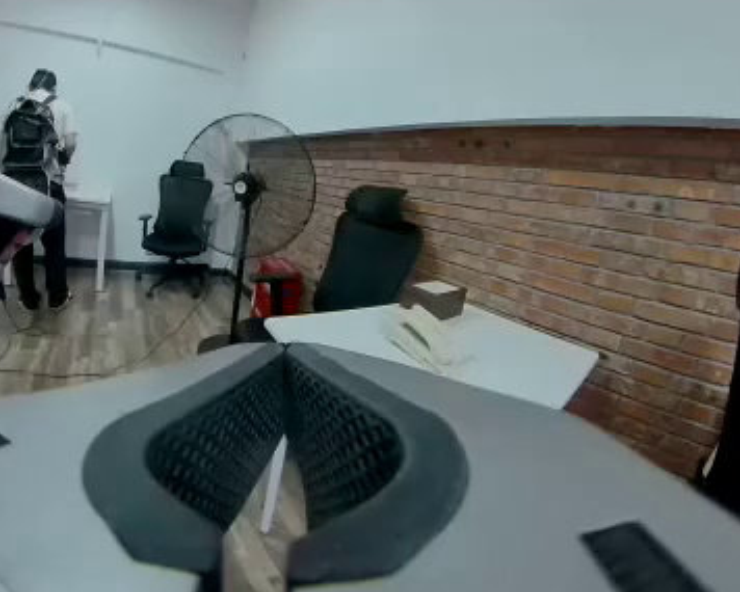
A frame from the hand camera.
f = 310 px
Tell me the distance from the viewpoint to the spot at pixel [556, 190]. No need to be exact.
It's about 1.0 m away.

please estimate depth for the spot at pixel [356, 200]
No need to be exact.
The depth is 1.5 m.

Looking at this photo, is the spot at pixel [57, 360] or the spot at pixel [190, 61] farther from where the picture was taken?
Farther: the spot at pixel [190, 61]

